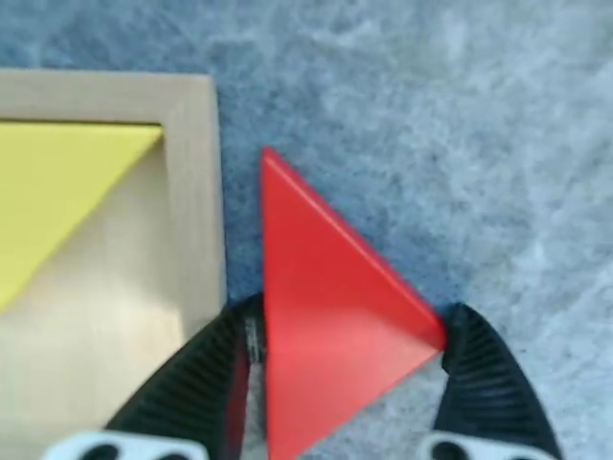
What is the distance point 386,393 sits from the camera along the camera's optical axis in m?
0.13

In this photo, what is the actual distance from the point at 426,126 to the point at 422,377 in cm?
7.1

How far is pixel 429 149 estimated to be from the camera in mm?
100

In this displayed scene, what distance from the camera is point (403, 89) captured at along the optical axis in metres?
0.10

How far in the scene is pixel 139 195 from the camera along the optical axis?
10.4 cm

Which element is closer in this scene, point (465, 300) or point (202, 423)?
point (202, 423)

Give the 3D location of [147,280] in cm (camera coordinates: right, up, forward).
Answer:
(-4.4, -1.3, 11.3)

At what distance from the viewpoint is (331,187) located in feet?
0.34

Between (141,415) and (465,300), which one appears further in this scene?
(465,300)

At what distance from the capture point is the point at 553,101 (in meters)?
0.10

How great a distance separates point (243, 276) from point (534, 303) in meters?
0.08

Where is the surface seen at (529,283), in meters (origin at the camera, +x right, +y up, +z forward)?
(0.055, -0.014, 0.112)

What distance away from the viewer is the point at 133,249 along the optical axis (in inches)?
4.31

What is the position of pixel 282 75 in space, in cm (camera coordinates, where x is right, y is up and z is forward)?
(-0.8, 3.4, 9.4)

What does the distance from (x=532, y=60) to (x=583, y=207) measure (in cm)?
3.8

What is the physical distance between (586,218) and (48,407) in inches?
6.28

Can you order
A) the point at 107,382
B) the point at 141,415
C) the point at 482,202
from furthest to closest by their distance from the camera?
1. the point at 107,382
2. the point at 482,202
3. the point at 141,415

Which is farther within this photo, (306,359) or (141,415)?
(306,359)

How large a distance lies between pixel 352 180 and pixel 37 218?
0.234ft

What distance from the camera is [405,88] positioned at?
95 mm

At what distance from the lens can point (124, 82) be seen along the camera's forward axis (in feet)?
0.29

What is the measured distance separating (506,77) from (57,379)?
143 mm

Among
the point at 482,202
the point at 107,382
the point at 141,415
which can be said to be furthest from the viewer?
the point at 107,382
